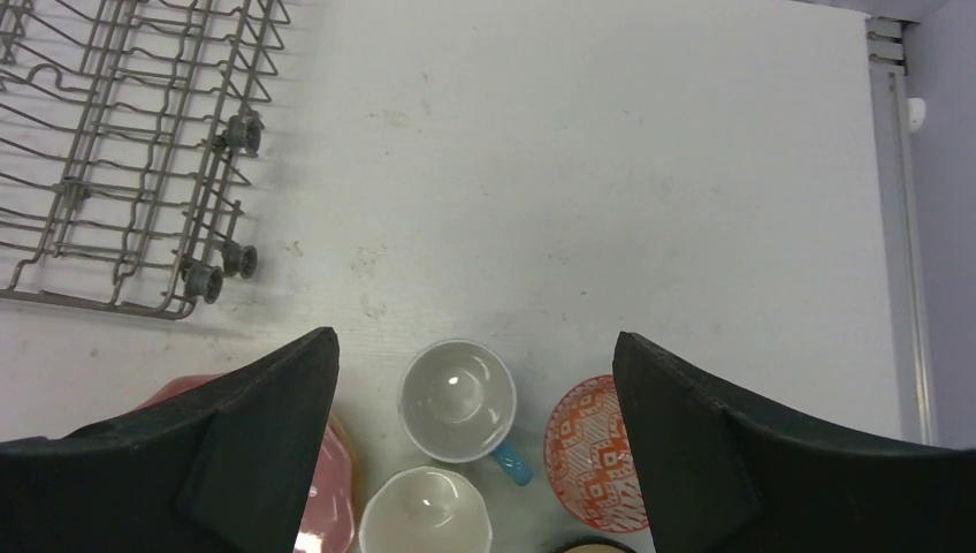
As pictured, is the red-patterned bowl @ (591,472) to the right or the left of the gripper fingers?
right
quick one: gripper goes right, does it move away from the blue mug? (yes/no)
Yes
